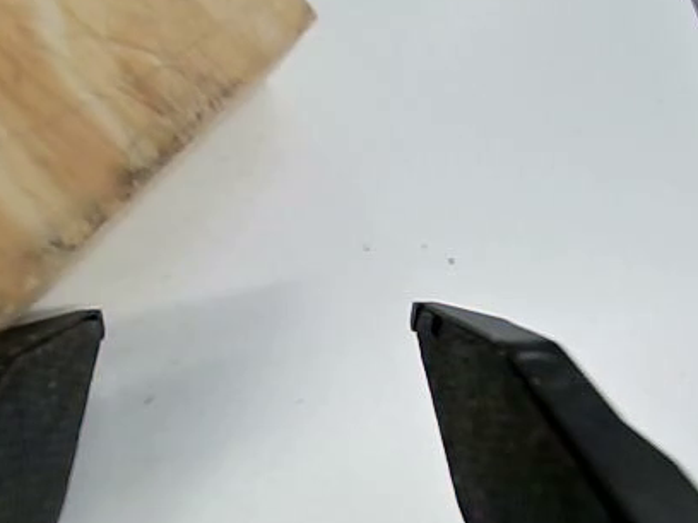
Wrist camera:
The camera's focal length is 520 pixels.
(1) What distance separates pixel (185, 38) from the camera? Tell me briefly.
Solution: The camera sees pixel (185, 38) at a depth of 10.0 cm.
(2) Depth estimate for pixel (105, 393), please. Tell me briefly.
Solution: Pixel (105, 393) has a depth from the camera of 9.9 cm.
(3) How far is pixel (201, 2) from me, looking through this camera? Tell me briefly.
Solution: Measured from the camera, pixel (201, 2) is 10.4 cm away.
(4) In this picture, how far from the camera is pixel (236, 14)? Tell me briefly.
Solution: The camera sees pixel (236, 14) at a depth of 10.9 cm.
(5) distance pixel (185, 38) and pixel (201, 2)
Tell me briefly.
Solution: The vector from pixel (185, 38) to pixel (201, 2) has a length of 1.0 cm.
